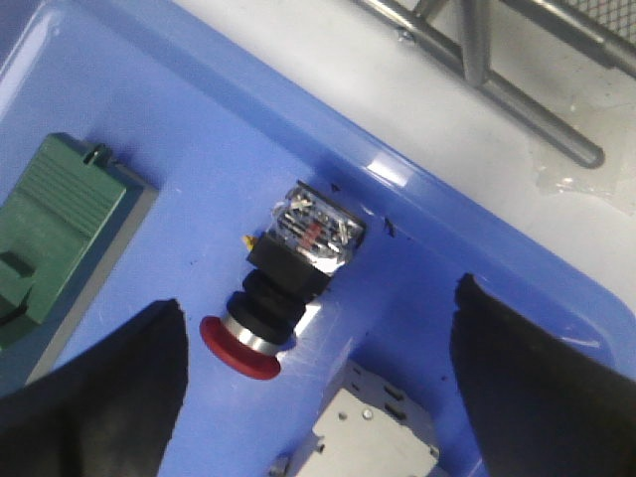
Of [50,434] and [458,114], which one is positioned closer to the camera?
[50,434]

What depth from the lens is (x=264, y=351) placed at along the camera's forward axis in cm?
19.5

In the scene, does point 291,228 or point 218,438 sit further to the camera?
point 218,438

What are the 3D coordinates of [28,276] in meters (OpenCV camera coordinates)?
(-0.122, 0.025, 0.207)

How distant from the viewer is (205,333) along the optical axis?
0.196 meters

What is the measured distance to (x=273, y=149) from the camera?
0.226 metres

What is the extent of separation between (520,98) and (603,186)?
54mm

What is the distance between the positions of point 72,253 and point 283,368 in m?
0.104

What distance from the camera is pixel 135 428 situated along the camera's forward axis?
0.087m

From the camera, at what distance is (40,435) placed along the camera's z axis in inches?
2.47

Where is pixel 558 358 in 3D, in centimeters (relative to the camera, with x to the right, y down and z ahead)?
(4.0, 2.4, 8.2)

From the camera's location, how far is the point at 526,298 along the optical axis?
201 millimetres

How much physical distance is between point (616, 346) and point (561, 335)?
23 mm

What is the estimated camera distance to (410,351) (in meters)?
0.218

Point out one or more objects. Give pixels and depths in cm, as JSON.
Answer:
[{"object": "button", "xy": [283, 283], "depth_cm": 19.5}]

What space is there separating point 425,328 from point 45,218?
0.171 m

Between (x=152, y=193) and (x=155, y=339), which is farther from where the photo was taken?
(x=152, y=193)

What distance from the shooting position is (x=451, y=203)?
7.43 inches
